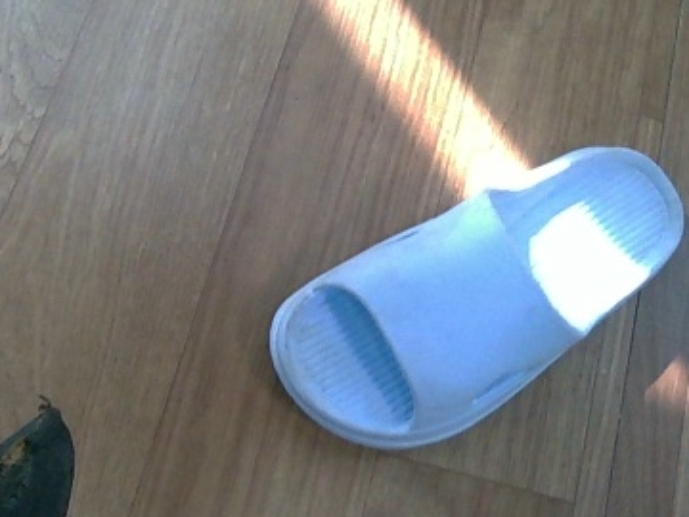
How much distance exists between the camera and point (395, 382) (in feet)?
1.266

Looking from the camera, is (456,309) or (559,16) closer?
(456,309)

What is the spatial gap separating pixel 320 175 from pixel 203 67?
0.320 feet

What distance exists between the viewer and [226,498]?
379 mm

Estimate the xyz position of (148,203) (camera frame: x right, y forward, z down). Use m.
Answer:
(-0.110, 0.425, -0.031)

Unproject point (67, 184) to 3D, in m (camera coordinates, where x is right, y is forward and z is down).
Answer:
(-0.155, 0.420, -0.041)

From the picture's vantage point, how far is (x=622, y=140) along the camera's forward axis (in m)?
0.485

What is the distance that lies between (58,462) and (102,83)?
389 millimetres

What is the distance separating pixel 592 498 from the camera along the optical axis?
0.409m

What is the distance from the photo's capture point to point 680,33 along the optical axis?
519 mm

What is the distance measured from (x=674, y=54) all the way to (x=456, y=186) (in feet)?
0.606

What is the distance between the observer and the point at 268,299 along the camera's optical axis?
0.416m

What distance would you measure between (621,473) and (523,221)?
14.7 centimetres

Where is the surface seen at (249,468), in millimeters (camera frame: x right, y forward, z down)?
(-49, 386, 107)

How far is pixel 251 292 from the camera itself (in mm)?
416

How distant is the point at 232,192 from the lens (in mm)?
435

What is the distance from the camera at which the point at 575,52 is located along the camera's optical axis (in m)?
0.501

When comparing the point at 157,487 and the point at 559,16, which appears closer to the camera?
the point at 157,487

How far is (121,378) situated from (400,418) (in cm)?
14.5

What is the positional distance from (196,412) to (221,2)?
253mm
